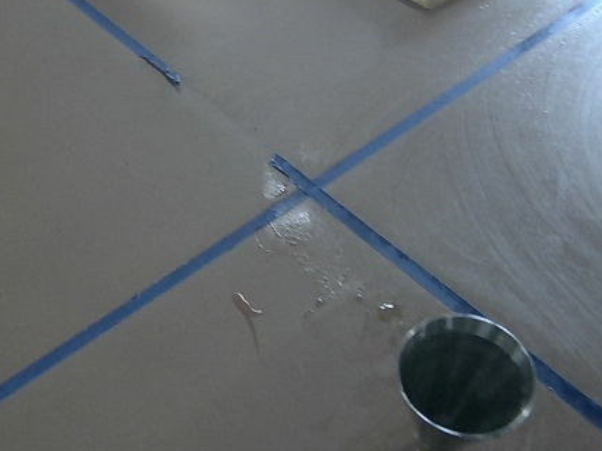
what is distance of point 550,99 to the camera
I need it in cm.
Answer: 49.1 cm
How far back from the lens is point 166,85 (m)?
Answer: 0.514 m
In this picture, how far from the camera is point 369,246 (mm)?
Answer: 406 mm
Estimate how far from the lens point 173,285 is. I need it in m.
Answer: 0.390 m
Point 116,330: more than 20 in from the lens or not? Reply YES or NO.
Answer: NO
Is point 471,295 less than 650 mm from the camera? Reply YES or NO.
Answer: YES
